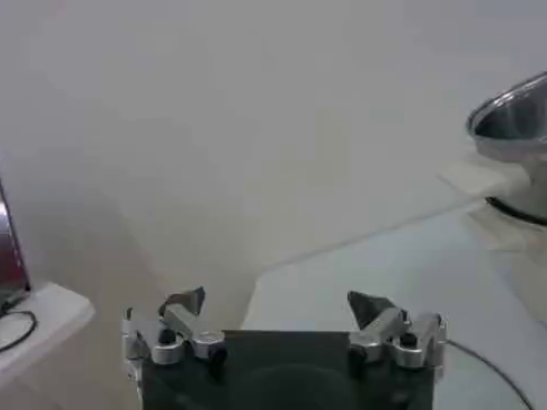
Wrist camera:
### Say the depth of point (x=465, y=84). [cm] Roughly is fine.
62 centimetres

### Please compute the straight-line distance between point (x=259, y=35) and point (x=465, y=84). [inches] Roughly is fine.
14 inches

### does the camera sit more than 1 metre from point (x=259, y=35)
no

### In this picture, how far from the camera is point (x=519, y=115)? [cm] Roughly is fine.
43 centimetres

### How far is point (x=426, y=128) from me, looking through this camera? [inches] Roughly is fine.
26 inches

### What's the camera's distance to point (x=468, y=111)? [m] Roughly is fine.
0.64 metres

